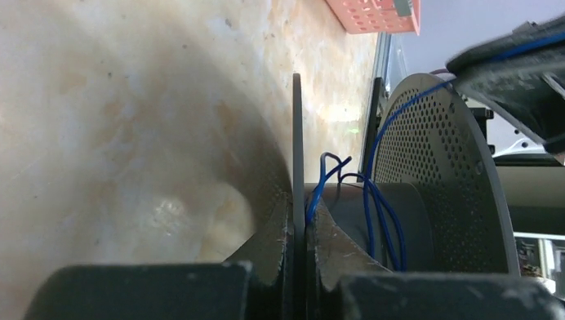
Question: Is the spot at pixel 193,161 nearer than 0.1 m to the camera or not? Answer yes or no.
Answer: no

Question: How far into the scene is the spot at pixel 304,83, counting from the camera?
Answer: about 0.316 m

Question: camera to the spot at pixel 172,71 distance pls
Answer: about 0.175 m

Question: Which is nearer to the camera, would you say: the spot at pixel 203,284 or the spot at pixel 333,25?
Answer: the spot at pixel 203,284

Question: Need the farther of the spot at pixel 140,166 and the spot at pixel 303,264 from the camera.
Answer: the spot at pixel 140,166

